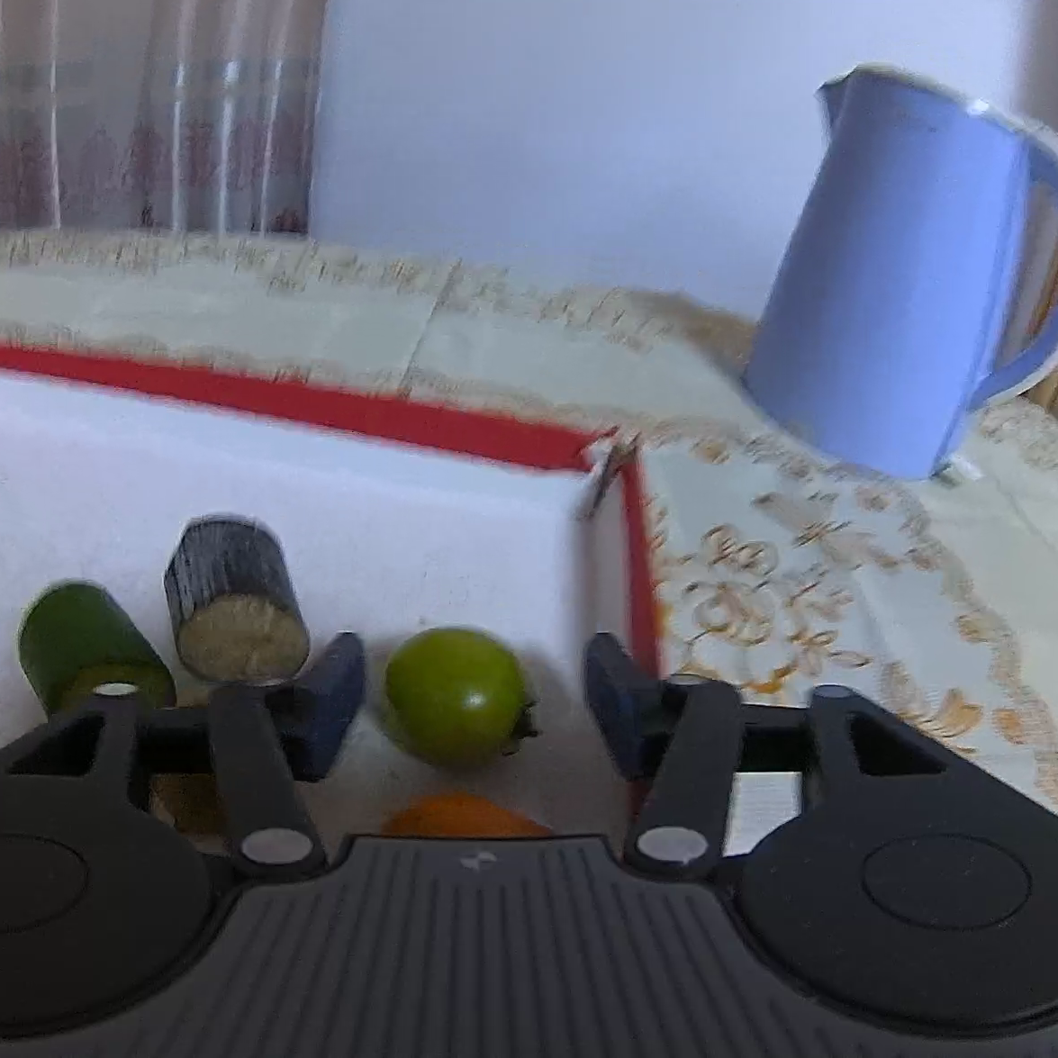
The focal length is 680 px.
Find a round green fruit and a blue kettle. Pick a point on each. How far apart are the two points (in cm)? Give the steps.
Round green fruit: at (459, 702), depth ≈ 15.0 cm
Blue kettle: at (879, 332), depth ≈ 32.2 cm
Gap across the image ≈ 26.6 cm
Depth gap = 32.2 - 15.0 = 17.2 cm
Distance = sqrt(gap across the image^2 + depth gap^2) = sqrt(26.6^2 + 17.2^2) = 31.7 cm
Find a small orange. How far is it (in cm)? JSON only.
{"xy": [444, 816], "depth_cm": 11.1}
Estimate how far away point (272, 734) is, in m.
0.079
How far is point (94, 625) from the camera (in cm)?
14.0
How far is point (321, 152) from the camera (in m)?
1.146
